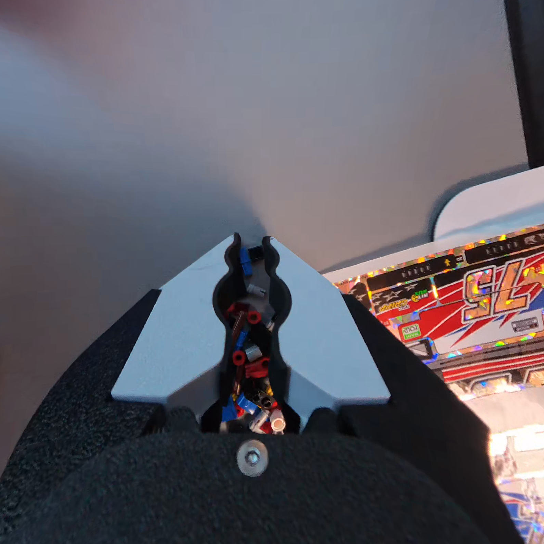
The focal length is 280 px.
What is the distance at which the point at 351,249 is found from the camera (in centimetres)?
15.9

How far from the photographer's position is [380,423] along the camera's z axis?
0.200ft

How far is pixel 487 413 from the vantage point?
0.164 meters

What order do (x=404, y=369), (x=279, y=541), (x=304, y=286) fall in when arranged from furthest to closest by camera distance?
(x=304, y=286)
(x=404, y=369)
(x=279, y=541)

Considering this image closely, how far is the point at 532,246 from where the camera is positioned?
0.507 feet

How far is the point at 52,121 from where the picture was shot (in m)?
0.144

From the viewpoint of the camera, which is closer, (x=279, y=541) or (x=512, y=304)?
(x=279, y=541)

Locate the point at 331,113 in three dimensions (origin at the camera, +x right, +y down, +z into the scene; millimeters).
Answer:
(32, -89, 154)

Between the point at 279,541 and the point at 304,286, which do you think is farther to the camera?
the point at 304,286

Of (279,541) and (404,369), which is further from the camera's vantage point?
(404,369)

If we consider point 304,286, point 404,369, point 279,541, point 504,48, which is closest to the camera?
point 279,541

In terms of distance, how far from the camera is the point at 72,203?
147mm

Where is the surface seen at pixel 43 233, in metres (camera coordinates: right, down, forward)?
(-0.129, -0.022, 0.147)

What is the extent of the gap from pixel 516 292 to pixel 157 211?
0.200 metres

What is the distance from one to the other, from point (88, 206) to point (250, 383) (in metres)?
0.135

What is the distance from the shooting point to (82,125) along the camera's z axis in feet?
0.476

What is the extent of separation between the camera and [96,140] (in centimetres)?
14.6

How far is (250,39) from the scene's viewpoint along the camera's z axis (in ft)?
0.488

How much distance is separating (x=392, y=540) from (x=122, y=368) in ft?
0.205

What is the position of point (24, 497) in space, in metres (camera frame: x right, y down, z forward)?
(-0.043, 0.039, 0.046)

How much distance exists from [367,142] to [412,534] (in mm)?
162

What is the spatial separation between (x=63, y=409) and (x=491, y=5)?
262mm

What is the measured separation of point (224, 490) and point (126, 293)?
132 mm
